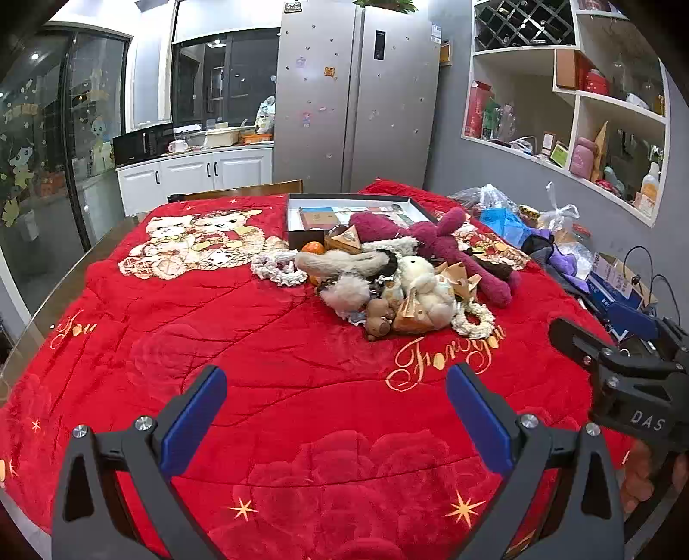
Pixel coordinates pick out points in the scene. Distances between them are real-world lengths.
The estimated distance from the spot at (197, 283) to the spot at (191, 95) is 7.6 feet.
Looking through the camera, the spot at (152, 97) is about 4.5 feet away.
The spot at (152, 97) lies at a distance from the spot at (534, 387) of about 9.1 feet.
The straight-line distance between the spot at (353, 343) and the spot at (226, 89) is 7.8 feet.
The range from the camera to the spot at (153, 148) is 4.6 feet.
Of the pair the spot at (191, 95) and the spot at (197, 283), the one farther out is the spot at (191, 95).
Between the spot at (534, 387) and the spot at (226, 89), the one that comes first in depth is the spot at (534, 387).
From where the picture was taken, the spot at (353, 343) is about 0.9 feet away.
